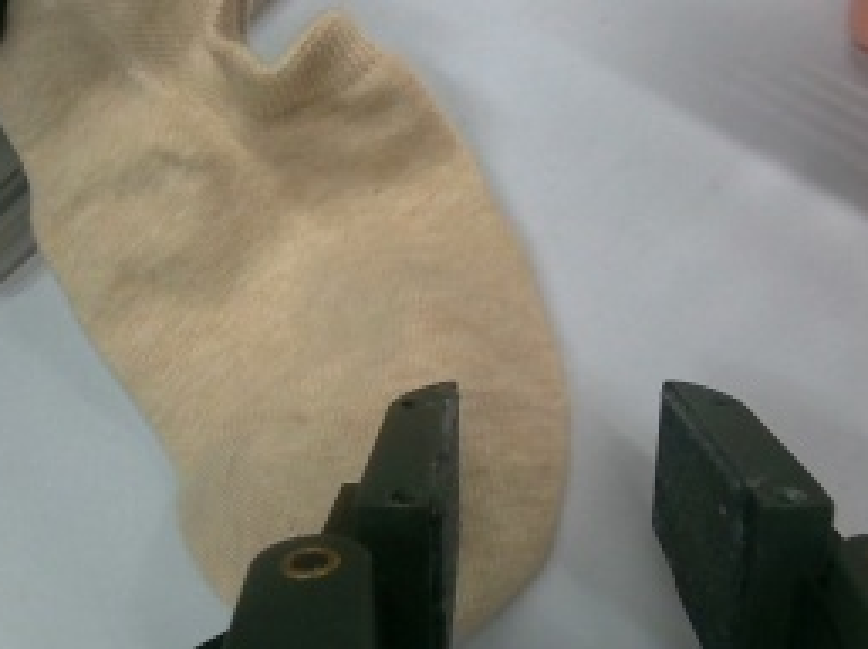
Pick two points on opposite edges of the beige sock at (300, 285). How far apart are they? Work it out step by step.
True size ≈ 8.0 cm
Endpoints: (121, 376), (486, 193)
Apparent size = √((486 − 121)² + (376 − 193)²) = 408 px
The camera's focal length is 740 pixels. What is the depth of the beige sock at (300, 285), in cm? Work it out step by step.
Depth = focal length × true size ÷ apparent size = 740 × 8.0 ÷ 408 = 14.5 cm
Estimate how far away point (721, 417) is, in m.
0.088
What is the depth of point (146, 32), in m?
0.146
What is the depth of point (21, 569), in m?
0.139
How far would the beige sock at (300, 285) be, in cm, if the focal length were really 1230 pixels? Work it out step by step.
Depth = focal length × true size ÷ apparent size = 1230 × 8.0 ÷ 408 = 24.1 cm
